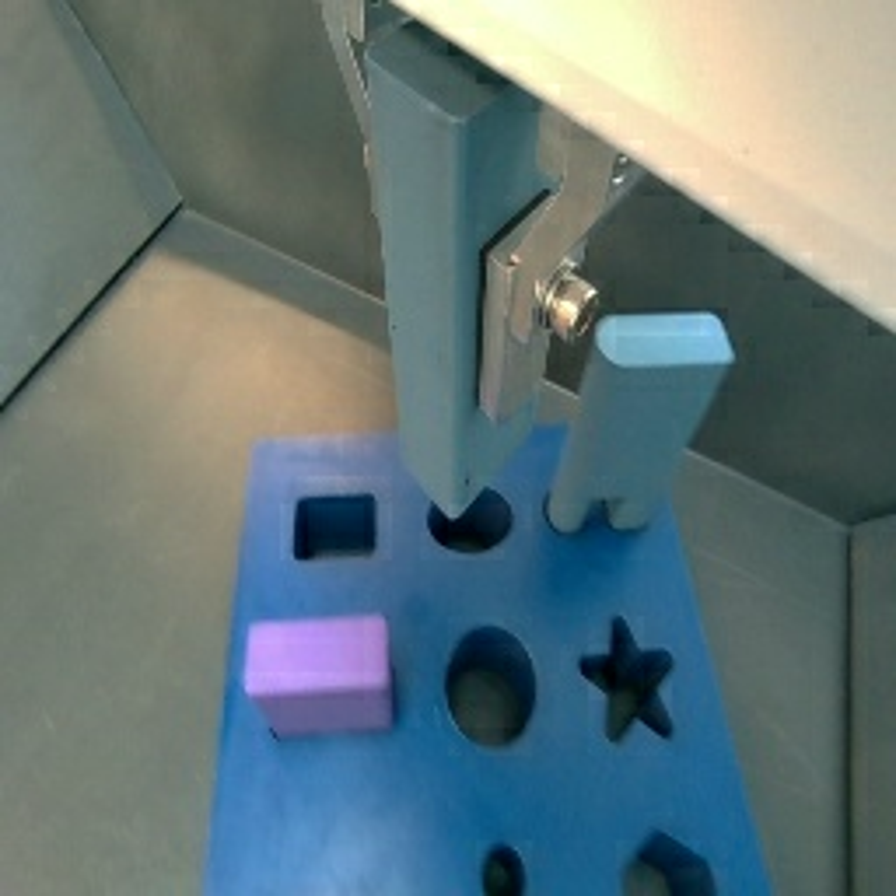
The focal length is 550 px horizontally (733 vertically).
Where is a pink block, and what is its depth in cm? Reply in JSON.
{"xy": [309, 677], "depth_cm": 20.0}
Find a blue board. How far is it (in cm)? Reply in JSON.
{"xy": [593, 631], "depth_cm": 26.3}
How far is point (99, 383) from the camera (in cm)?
38.0
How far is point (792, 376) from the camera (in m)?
0.315
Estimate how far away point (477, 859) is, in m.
0.220
